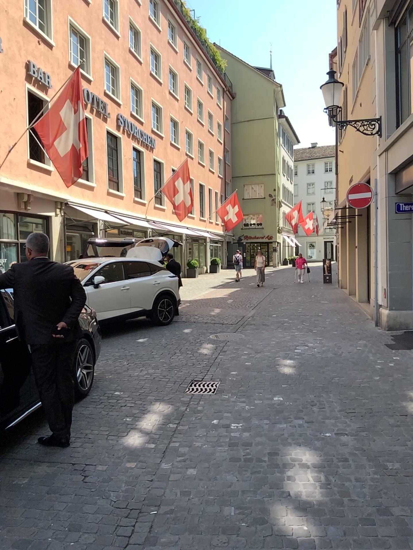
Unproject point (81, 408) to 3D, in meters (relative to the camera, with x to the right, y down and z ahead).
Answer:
(-1.34, 1.44, 4.89)

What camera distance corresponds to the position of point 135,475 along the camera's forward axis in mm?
3379

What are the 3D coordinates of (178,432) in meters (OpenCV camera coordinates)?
(-0.26, 1.46, 4.22)

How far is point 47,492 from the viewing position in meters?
3.14

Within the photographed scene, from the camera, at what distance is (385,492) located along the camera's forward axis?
3002mm

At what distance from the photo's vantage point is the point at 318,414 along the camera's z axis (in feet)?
14.7

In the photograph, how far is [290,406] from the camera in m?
4.77

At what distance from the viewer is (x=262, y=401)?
4973 mm

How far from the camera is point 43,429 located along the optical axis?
4262 millimetres

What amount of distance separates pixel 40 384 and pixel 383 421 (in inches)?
122

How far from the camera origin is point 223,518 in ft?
9.21

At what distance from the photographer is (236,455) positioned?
3.68 m

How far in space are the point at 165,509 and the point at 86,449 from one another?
119 cm

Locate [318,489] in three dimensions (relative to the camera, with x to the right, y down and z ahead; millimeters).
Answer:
(741, 1446, 3066)
